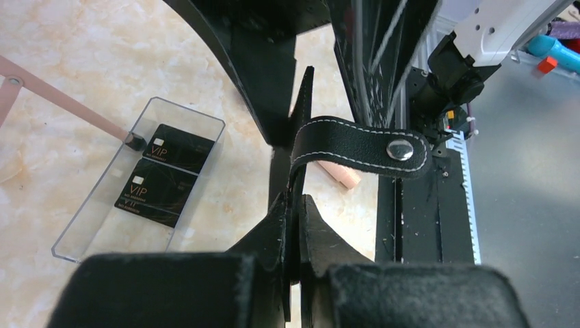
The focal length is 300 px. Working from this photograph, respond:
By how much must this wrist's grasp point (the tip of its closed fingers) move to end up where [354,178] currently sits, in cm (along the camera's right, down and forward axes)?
(8.5, 0.1, 27.2)

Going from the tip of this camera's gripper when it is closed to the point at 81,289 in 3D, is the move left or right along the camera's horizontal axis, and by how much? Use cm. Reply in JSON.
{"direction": "left", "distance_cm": 2.3}

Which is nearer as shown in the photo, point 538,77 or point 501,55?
point 501,55

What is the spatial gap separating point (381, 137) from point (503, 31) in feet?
1.237

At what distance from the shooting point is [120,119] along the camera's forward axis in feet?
1.309

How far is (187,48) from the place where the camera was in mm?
482

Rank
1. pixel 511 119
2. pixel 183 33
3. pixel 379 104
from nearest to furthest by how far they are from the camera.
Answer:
pixel 379 104 → pixel 183 33 → pixel 511 119

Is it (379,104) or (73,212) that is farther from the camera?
(73,212)

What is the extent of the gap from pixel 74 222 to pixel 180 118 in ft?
0.592

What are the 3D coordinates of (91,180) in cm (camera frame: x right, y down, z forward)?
(-24.7, 2.0, 35.5)

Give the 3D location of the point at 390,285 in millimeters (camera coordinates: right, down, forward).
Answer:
(10, 13, 31)

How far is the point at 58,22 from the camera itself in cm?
44.2

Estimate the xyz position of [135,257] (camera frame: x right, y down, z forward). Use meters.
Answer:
(-0.018, 0.011, 0.034)

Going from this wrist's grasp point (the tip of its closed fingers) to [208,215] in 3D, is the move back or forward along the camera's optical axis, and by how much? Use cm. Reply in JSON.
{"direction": "forward", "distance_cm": 22.2}

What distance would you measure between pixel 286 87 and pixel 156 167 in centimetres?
25.3

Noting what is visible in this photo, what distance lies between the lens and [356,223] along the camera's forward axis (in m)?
0.417

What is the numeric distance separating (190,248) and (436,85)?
440 mm

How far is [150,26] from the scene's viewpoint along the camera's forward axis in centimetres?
48.3

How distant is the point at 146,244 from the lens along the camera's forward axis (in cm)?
33.9

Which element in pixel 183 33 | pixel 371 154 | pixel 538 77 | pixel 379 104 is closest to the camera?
pixel 371 154

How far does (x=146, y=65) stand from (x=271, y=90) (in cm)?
35.3

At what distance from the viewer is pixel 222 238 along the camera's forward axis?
0.364 meters

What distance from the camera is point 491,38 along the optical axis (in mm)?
371

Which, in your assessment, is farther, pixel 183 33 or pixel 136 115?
pixel 183 33

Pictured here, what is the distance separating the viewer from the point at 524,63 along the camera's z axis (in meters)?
0.710

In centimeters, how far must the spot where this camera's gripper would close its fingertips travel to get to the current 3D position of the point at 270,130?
5.7

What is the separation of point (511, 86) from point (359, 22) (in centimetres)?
71.4
